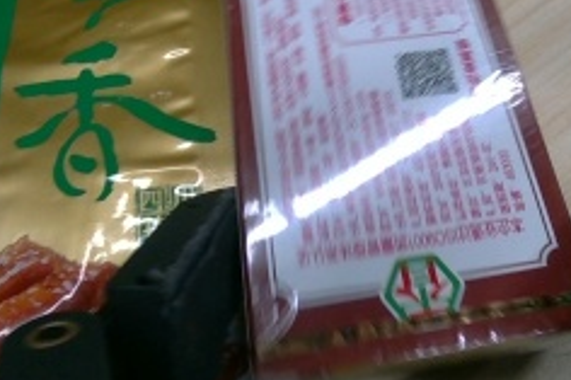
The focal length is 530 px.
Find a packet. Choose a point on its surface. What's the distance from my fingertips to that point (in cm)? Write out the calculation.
Where the fingertips would meet: pixel (405, 226), depth ≈ 11.4 cm
Packet: pixel (414, 262), depth ≈ 9.6 cm
Forward = object depth - fingertip depth = 9.6 - 11.4 = -1.8 cm
Right of the fingertips ≈ 0.0 cm
Down from the fingertips ≈ 0.5 cm
Straight-line distance = √(forward² + right² + down²) = √((-1.8)² + 0.0² + 0.5²) = 1.9 cm
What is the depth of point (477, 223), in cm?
9.9
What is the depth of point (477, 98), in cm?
10.8
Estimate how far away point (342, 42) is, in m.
0.113
